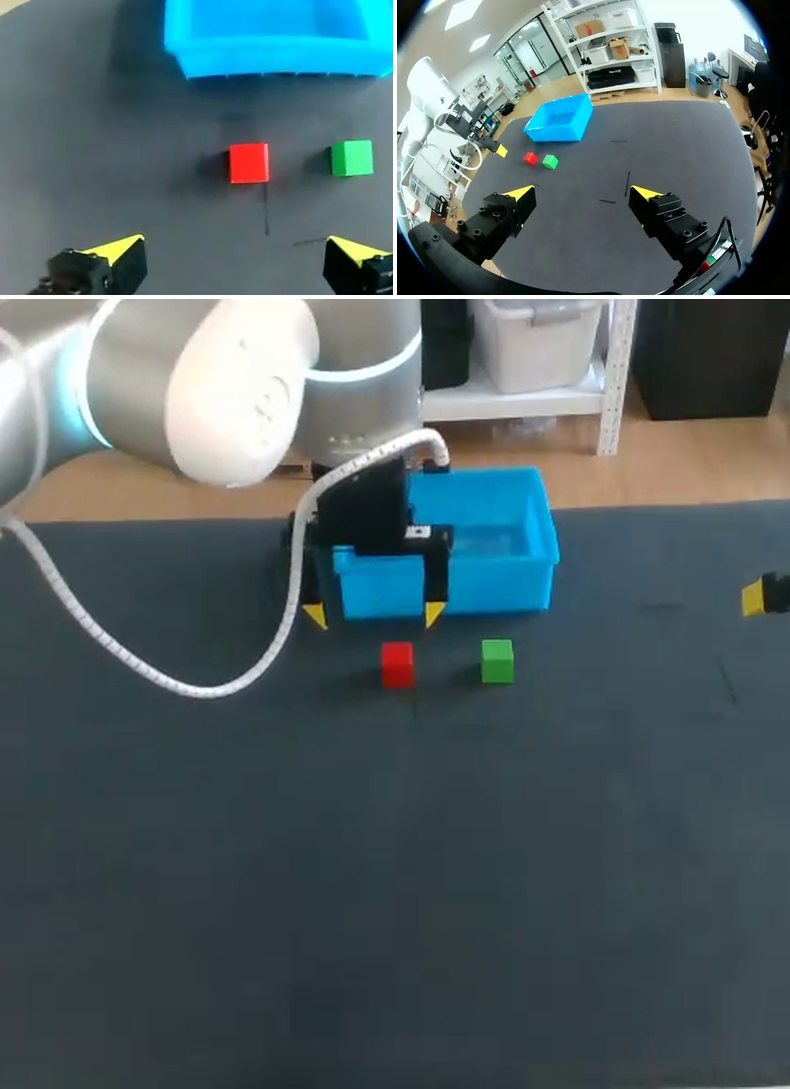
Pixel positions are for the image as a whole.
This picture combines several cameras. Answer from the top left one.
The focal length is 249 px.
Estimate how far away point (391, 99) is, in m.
0.235
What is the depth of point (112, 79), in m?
0.232
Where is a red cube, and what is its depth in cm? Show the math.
Pixel: (249, 162)
Edges: (228, 164), (268, 164)
Size in the image = 268 - 228 = 40 px
True size: about 3.2 cm
Distance = focal length * true size / size in the image = 249 * 3.2 / 40 = 19.9 cm
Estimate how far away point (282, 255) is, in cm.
21.4
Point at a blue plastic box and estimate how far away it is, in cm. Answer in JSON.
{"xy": [281, 56], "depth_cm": 19.1}
